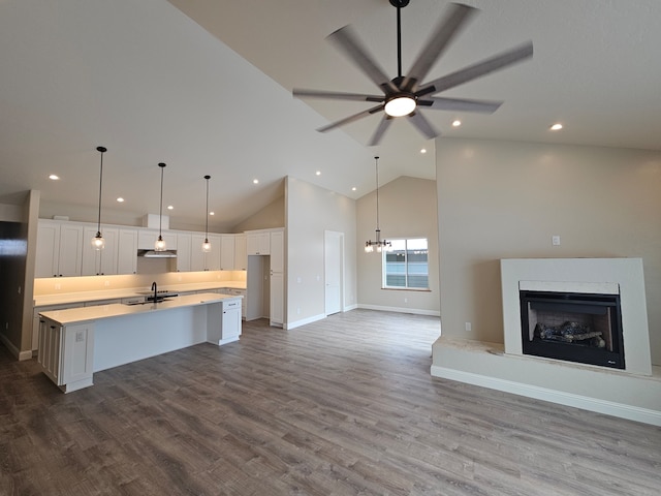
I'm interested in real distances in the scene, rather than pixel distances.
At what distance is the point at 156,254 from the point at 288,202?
3.37m

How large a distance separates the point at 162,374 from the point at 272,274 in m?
3.29

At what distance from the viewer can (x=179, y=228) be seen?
776cm

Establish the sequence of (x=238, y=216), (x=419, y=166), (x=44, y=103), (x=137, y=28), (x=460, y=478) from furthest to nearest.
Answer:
(x=238, y=216) → (x=419, y=166) → (x=44, y=103) → (x=137, y=28) → (x=460, y=478)

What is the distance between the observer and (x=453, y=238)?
448cm

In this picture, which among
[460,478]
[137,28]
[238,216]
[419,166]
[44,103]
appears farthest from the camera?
[238,216]

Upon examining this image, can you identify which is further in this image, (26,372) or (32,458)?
(26,372)

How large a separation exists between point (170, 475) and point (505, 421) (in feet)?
10.2

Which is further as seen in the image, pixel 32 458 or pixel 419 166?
pixel 419 166

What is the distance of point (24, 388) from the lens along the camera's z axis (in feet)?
11.9

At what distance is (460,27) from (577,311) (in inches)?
141

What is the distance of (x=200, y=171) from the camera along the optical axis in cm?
557

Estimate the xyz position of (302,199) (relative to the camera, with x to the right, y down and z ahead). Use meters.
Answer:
(-0.71, -1.20, 7.02)

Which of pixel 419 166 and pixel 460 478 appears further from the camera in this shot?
pixel 419 166

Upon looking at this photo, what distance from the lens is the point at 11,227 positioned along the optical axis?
5.66 m

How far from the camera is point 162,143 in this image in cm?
449

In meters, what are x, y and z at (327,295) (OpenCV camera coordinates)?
(-0.07, 1.33, 7.96)

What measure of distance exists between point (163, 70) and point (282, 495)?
432cm

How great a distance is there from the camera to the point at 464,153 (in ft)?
14.6

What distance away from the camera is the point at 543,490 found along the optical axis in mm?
1995

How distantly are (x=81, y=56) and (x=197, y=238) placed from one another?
5135mm

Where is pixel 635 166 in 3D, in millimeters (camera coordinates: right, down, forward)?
(3804, -1011, 3506)

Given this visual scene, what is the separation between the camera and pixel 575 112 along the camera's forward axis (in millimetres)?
2939
